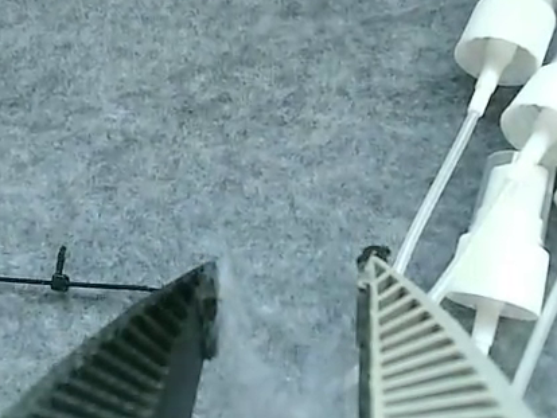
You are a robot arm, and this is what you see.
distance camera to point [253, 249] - 18.3 cm
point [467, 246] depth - 16.0 cm
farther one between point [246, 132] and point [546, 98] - point [246, 132]
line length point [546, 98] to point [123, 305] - 13.2 cm
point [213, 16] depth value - 20.0 cm
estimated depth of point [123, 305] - 18.4 cm
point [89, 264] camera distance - 18.8 cm
